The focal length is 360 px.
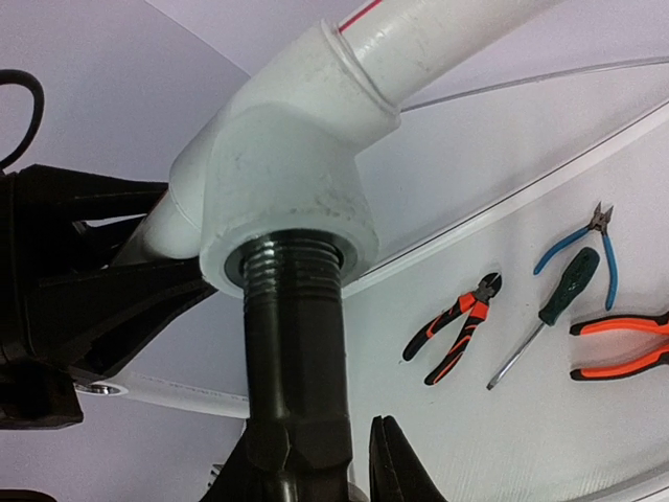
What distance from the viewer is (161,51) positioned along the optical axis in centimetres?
52.1

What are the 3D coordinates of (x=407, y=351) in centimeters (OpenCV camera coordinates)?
(10.3, 12.9, 44.5)

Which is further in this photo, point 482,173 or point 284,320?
point 482,173

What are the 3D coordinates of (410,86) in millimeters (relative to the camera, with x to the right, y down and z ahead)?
(19, -38, 75)

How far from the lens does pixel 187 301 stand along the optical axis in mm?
131

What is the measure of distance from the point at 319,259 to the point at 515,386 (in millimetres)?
380

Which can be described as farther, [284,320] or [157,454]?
[157,454]

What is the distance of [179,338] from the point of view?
21.62 inches

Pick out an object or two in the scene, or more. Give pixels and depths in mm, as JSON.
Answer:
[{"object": "white tee fitting", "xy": [277, 178], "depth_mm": 69}, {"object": "black faucet", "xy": [293, 345], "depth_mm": 66}]

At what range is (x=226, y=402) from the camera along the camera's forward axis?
343 mm

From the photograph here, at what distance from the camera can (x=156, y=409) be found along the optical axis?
0.508 meters

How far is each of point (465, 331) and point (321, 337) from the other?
0.382 metres

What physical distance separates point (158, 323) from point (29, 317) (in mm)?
54

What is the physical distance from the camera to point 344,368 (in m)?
0.070

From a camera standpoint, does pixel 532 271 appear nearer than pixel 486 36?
No

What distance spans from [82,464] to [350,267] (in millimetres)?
602

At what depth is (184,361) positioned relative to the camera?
0.554m

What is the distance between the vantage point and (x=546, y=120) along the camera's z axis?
0.432 m
